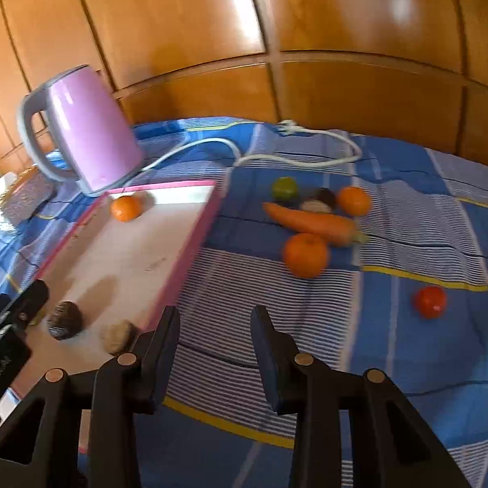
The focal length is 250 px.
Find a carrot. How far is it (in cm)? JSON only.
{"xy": [339, 231], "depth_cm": 21.1}
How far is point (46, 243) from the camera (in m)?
0.352
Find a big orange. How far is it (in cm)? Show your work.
Pixel: (305, 253)
Endpoints: (293, 235), (319, 274)
Span in pixels = √((319 − 293)² + (274 − 235)²) = 47 px
Real span ≈ 4.0 cm
Distance from the camera = focal length × real span / span in pixels = 250 × 4.0 / 47 = 21.3 cm
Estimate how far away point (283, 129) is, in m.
0.426
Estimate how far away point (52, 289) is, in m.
0.262
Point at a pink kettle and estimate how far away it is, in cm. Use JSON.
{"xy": [93, 136], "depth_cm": 35.5}
